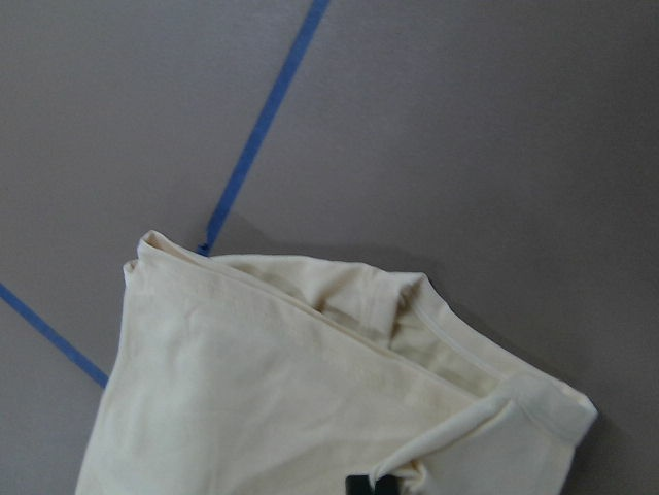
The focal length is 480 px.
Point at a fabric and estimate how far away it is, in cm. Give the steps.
Location: (273, 375)
Edge pixels: (115, 363), (584, 433)
Size in pixels = sqrt((584 - 115)^2 + (433 - 363)^2) = 474 px
True size ≈ 28.4 cm
Depth = focal length * true size / size in pixels = 480 * 28.4 / 474 = 28.8 cm
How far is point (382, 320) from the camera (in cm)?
26.3
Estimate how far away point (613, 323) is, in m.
0.229
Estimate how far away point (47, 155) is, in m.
0.362
